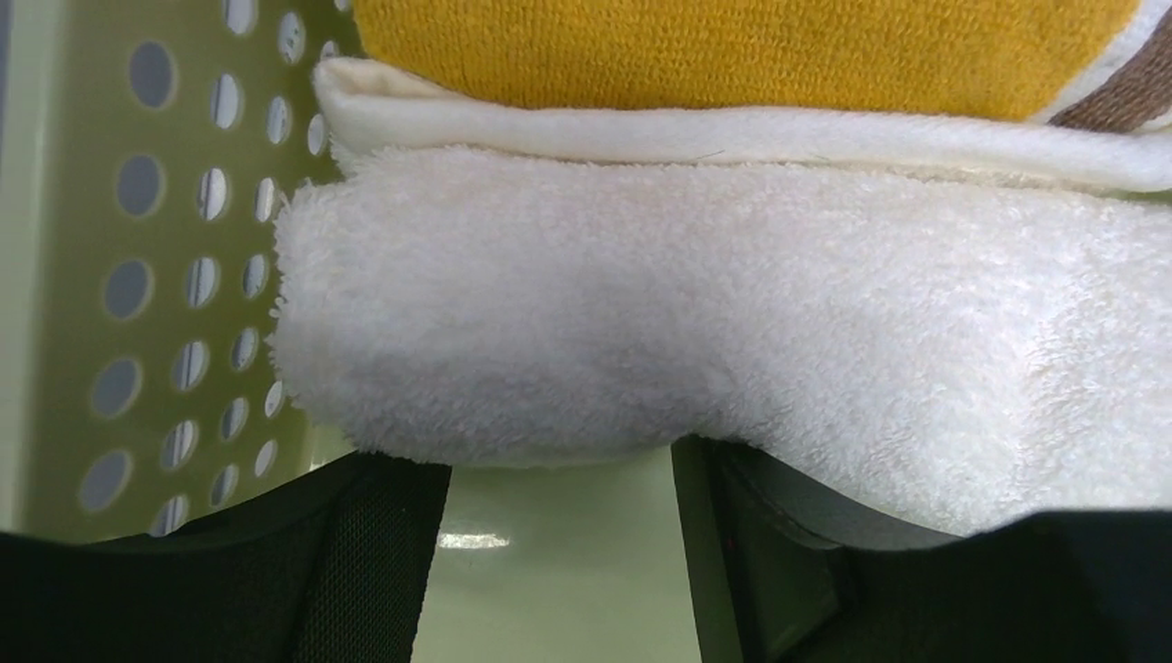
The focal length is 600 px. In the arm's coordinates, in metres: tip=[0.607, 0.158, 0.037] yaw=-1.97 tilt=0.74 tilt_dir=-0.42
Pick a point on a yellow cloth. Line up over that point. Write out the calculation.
Yellow cloth: at (979, 58)
Spot straight below the gripper: (562, 413)
Gap right in the picture ≈ 0.064 m
Gap up in the picture ≈ 0.068 m
Picture right, in the arm's axes = (cos(yaw), sin(yaw)) = (cos(-1.97), sin(-1.97)) = (-0.389, -0.921)
Picture up, in the arm's axes = (-sin(yaw), cos(yaw)) = (0.921, -0.389)
Move = gap right · picture right + gap up · picture up = 0.064 · (-0.389, -0.921) + 0.068 · (0.921, -0.389) = (0.038, -0.085) m
New position = tip + move = (0.607, 0.158) + (0.038, -0.085) = (0.645, 0.073) m
Length of the move = √(0.038² + (-0.085)²) = 0.093 m
Lined up already (within 0.02 m)? 0.093 ≥ 0.02, so no
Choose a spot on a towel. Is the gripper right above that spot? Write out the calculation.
Towel: at (856, 290)
Spot straight below the gripper: (562, 413)
Gap right in the picture ≈ 0.050 m
Gap up in the picture ≈ 0.033 m
Picture right, in the arm's axes = (cos(yaw), sin(yaw)) = (cos(-1.97), sin(-1.97)) = (-0.389, -0.921)
Picture up, in the arm's axes = (-sin(yaw), cos(yaw)) = (0.921, -0.389)
Move = gap right · picture right + gap up · picture up = 0.050 · (-0.389, -0.921) + 0.033 · (0.921, -0.389) = (0.011, -0.059) m
New position = tip + move = (0.607, 0.158) + (0.011, -0.059) = (0.618, 0.099) m
Length of the move = √(0.011² + (-0.059)²) = 0.060 m
Lined up (within 0.02 m)? 0.060 ≥ 0.02, so no
